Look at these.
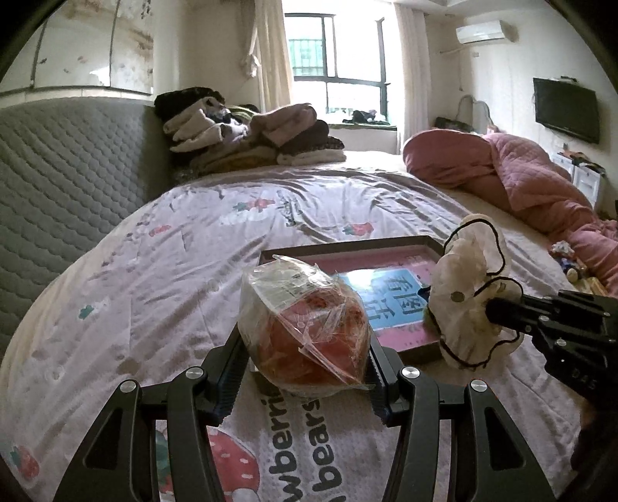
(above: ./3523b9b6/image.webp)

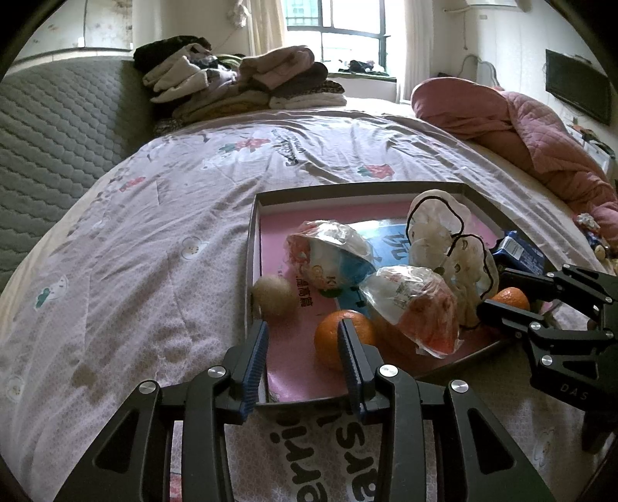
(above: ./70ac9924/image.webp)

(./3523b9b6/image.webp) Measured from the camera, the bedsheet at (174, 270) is 38.3cm away.
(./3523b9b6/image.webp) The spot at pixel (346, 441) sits 15.4cm from the camera.
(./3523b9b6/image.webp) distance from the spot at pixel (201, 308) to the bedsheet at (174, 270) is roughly 13.3cm
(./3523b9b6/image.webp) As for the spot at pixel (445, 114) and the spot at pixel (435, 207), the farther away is the spot at pixel (445, 114).
